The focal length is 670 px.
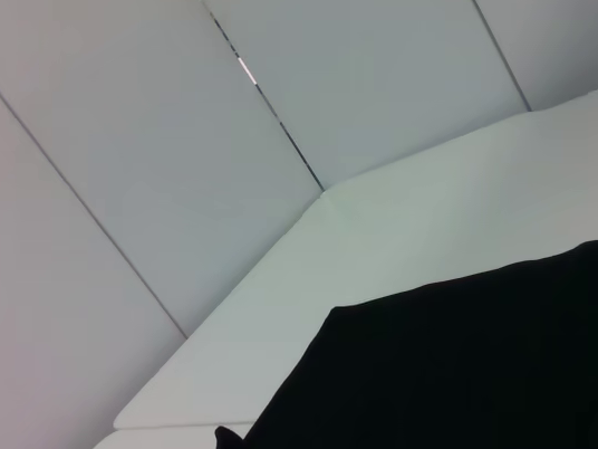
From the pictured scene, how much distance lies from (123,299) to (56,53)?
353mm

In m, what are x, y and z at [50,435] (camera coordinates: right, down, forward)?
(-0.312, 0.265, 0.865)

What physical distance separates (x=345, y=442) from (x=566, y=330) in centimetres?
18.5

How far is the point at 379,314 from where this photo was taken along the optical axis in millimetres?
681

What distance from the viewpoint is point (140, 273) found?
97.8 centimetres

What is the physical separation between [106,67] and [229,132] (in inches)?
8.81

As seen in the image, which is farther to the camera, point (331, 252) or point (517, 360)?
point (331, 252)

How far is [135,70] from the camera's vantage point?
1020 mm

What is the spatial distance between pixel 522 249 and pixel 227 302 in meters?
0.510

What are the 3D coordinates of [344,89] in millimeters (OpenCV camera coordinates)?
(74, -220, 1100)

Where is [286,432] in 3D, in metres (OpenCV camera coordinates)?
(-0.011, 0.179, 0.584)

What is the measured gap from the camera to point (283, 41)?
1.099 m

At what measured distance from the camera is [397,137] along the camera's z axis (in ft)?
3.632

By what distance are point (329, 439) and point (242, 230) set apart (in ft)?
1.989

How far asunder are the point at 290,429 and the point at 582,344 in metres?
0.253

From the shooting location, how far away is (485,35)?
3.059 ft

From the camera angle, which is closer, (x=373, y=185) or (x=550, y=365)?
(x=550, y=365)

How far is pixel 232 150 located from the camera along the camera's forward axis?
1123 mm

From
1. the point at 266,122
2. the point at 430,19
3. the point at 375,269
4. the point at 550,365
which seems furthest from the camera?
the point at 266,122

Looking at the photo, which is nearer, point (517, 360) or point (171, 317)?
point (517, 360)

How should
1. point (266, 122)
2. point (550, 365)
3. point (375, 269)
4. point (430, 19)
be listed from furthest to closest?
1. point (266, 122)
2. point (430, 19)
3. point (375, 269)
4. point (550, 365)

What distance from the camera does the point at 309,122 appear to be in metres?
1.173

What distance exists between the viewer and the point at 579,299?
510mm
